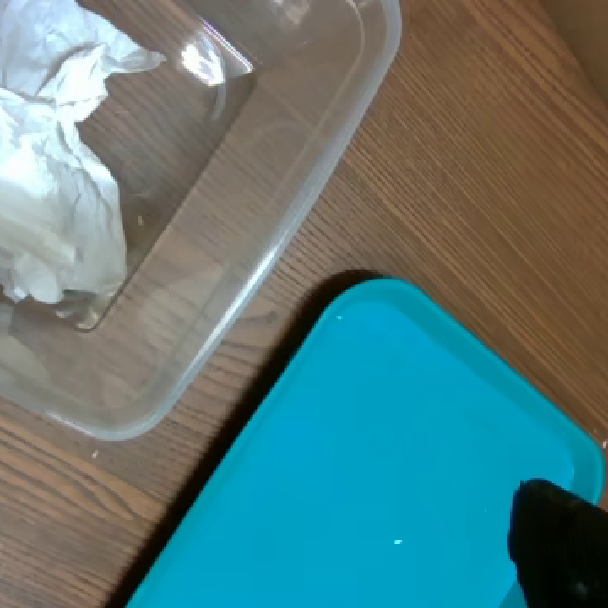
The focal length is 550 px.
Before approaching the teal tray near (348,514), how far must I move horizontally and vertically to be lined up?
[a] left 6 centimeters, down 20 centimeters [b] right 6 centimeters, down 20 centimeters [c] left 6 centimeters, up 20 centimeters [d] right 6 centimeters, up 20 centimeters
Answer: b
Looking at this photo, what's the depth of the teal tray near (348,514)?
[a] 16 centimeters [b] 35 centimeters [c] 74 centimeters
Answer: b
